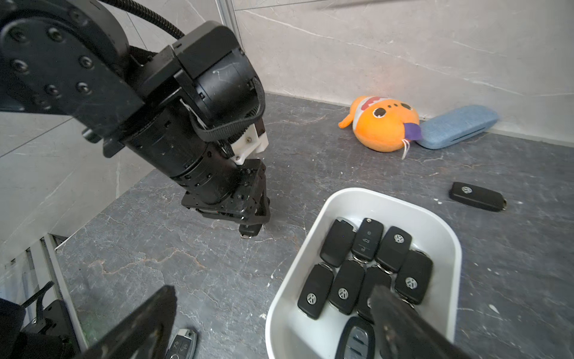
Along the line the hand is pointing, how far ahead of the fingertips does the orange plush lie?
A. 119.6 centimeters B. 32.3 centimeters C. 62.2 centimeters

B

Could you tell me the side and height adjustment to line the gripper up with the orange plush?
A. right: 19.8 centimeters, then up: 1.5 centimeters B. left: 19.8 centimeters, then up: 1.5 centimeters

A

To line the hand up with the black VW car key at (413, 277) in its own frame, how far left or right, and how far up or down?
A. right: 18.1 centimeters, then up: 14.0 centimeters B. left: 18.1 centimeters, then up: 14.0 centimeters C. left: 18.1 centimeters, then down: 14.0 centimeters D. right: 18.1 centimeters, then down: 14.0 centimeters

D

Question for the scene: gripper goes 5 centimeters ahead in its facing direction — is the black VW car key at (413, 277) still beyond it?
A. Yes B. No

A

